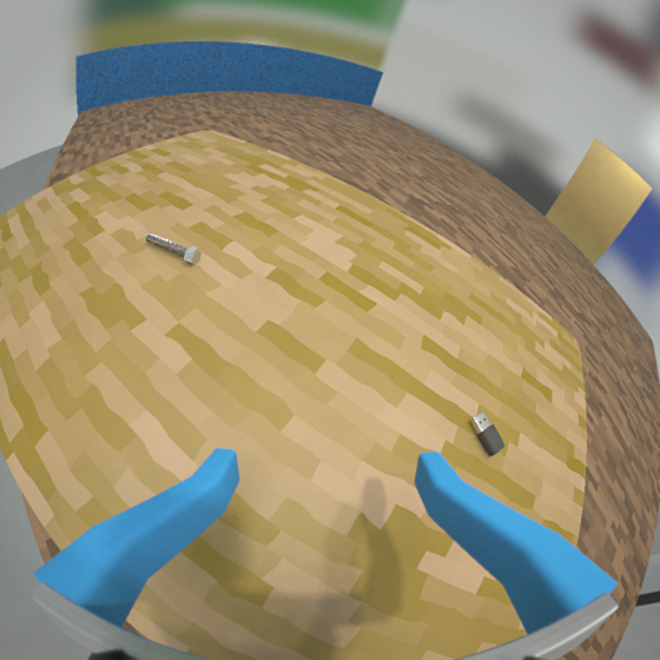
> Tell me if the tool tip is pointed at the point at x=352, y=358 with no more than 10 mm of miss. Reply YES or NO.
NO
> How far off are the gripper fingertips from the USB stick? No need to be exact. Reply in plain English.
The separation between the fingertips and the USB stick measures 127 mm.
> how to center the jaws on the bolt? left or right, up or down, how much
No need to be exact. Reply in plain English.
Depth aside, aligning with the bolt needs a move of 105 mm left and 99 mm up.
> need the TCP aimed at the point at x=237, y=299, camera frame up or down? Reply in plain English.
To point straight at the point at x=237, y=299, the robot's hand shifts in its camera picture up.
